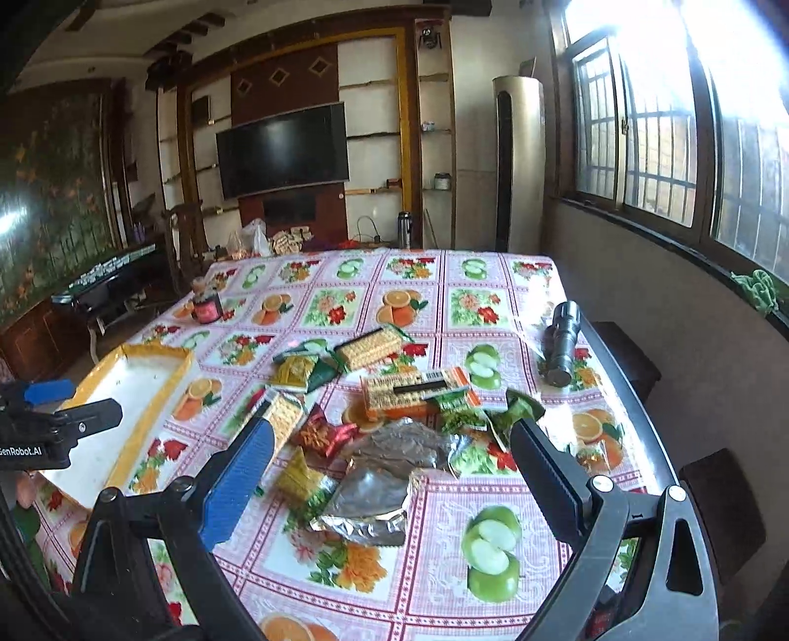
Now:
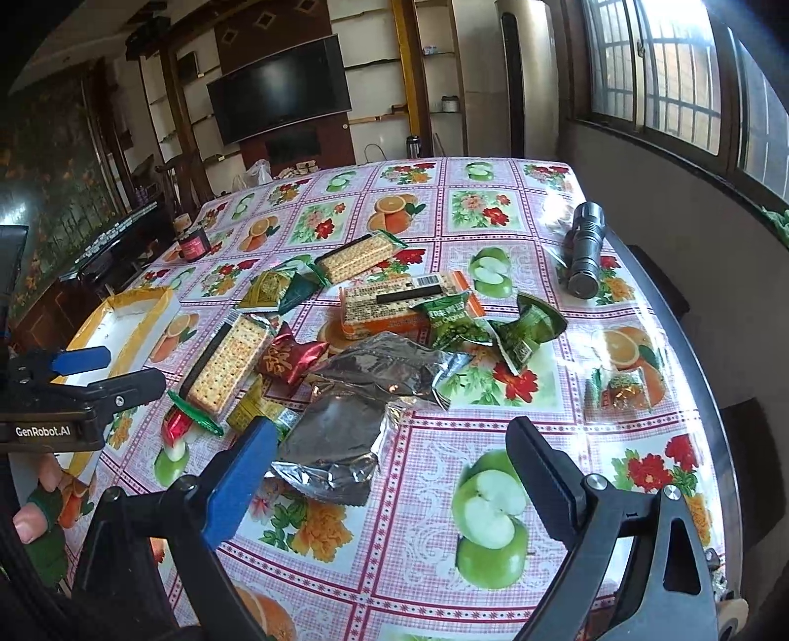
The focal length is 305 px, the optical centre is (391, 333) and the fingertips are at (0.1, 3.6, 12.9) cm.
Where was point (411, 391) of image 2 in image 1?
[432, 465]
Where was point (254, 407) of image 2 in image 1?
[301, 474]
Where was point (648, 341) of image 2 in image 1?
[611, 419]
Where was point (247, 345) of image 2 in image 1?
[285, 421]
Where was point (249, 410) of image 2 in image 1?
[297, 477]
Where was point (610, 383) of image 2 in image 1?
[577, 454]
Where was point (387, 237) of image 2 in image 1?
[396, 332]
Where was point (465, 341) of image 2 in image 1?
[465, 426]
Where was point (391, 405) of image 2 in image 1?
[413, 475]
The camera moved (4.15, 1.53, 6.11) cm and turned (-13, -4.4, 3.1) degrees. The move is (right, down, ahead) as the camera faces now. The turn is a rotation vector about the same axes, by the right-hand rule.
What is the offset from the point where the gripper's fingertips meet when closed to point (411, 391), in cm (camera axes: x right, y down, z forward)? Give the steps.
In image 1: (432, 465)
Lens distortion: too large to triangulate
Estimated depth ≈ 18.3 cm
Right of the camera = (x − centre x) × depth / focal length = (411 − 391) × 18.3 / 305 = 1.2 cm
Down from the camera = (y − centre y) × depth / focal length = (391 − 333) × 18.3 / 305 = 3.5 cm
From the fingertips = (right, down, depth) − fingertips = (1.2, 3.5, 18.3) − (0.1, 3.6, 12.9) = (1.1, -0.1, 5.4) cm
Would closing now pinch that exact spot? no
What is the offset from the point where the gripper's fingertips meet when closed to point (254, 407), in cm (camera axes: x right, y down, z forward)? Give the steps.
In image 1: (301, 474)
Lens distortion: large, but it mostly cancels out here
With the camera's turn undone = (301, 474) rotated by (13, 4.4, -3.1) degrees = (337, 399)
Parallax in x = 337 − 254 = 83 px
Pixels from centre = 337 − 391 = -54 px
Depth = (focal length × move right − pixels from centre × move ahead) / parallax = (305 × 4.15 − (-54) × 6.11) / 83 = (1265.75 − (-329.94)) / 83 = 1595.69 / 83 = 19.2 cm
Right of the camera ≈ -9.6 cm
Down from the camera ≈ 5.2 cm
From the fingertips = (right, down, depth) − fingertips = (-9.6, 5.2, 19.2) − (0.1, 3.6, 12.9) = (-9.7, 1.6, 6.3) cm
Would closing now pinch that exact spot? no
